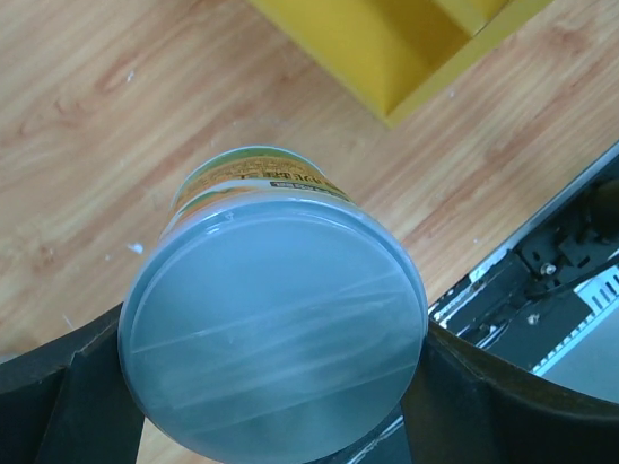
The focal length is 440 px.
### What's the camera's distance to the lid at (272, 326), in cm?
10

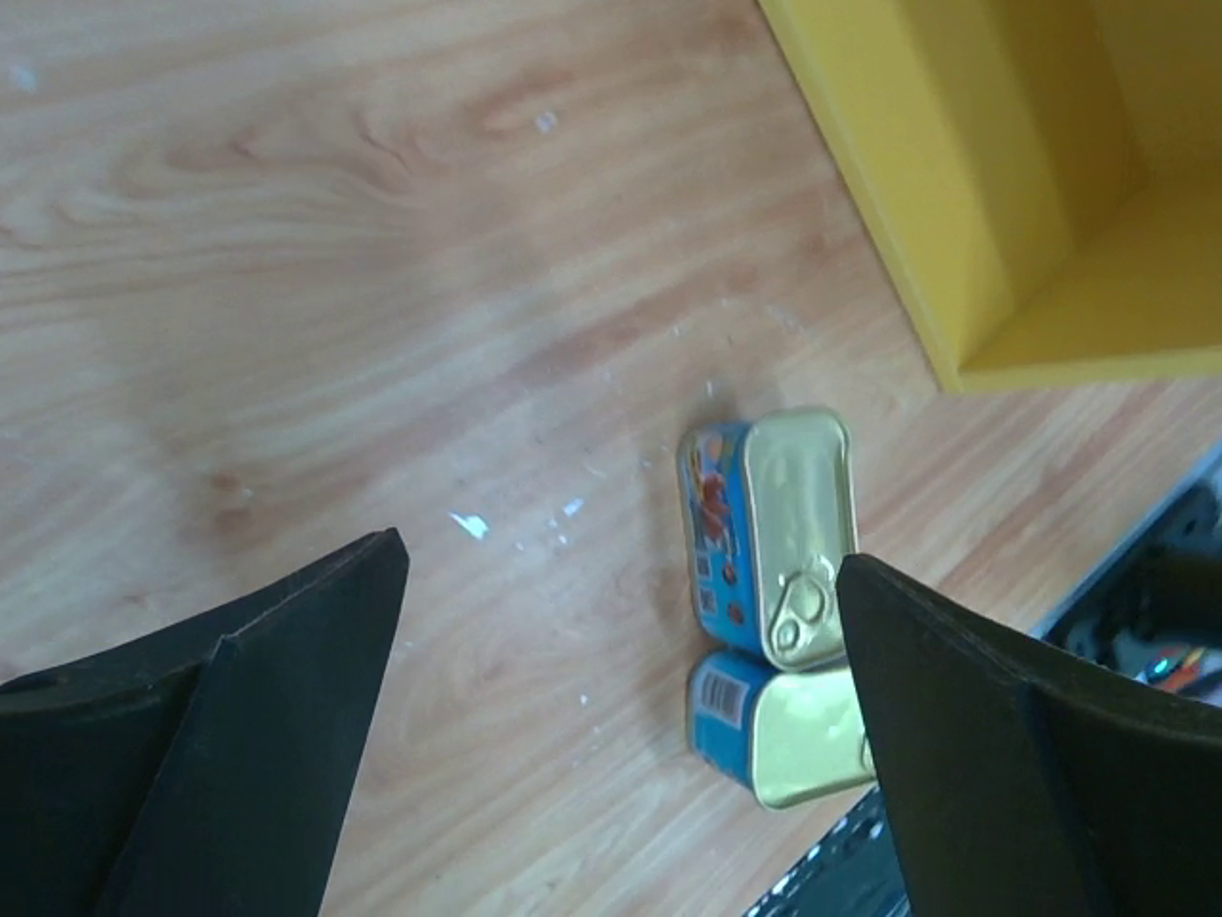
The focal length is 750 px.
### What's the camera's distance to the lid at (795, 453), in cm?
29

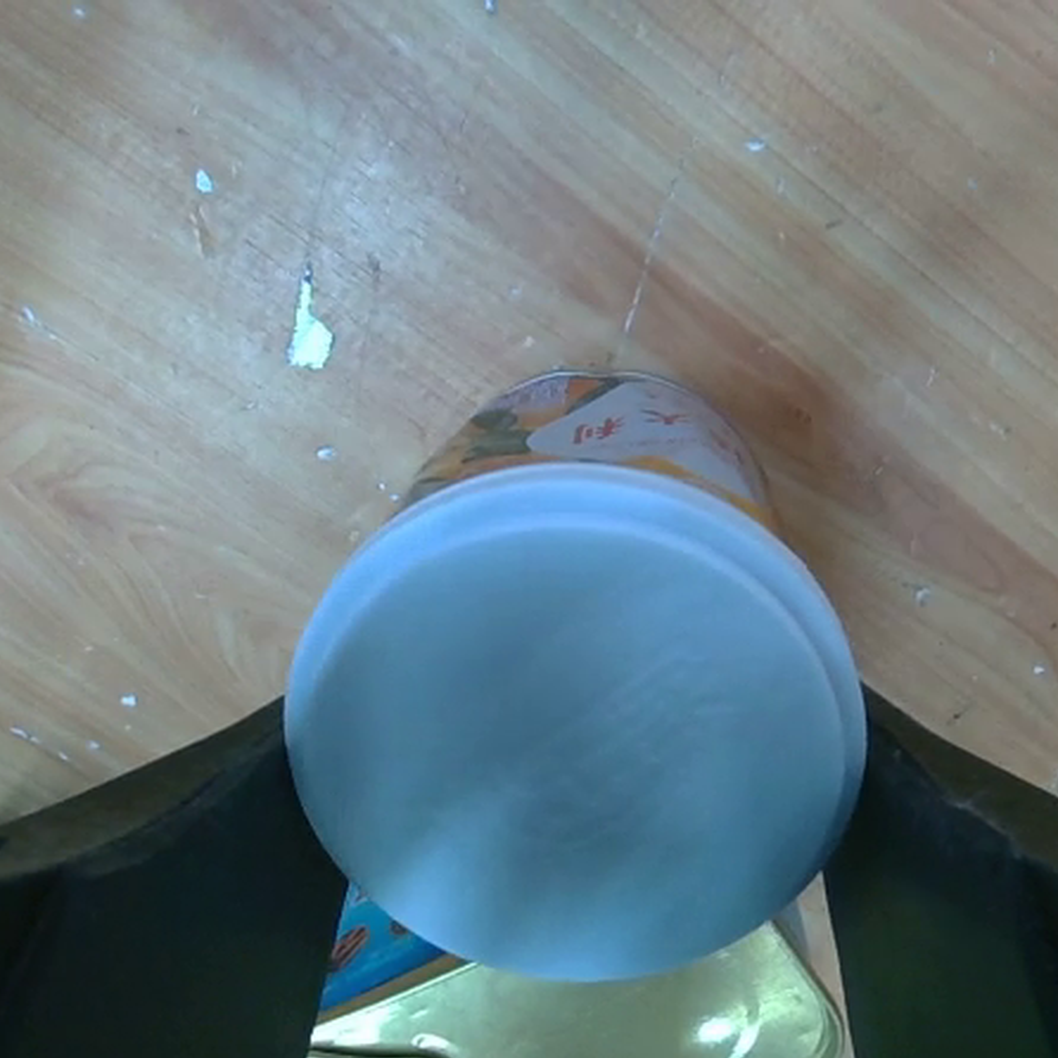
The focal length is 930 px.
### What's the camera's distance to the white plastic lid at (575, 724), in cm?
10

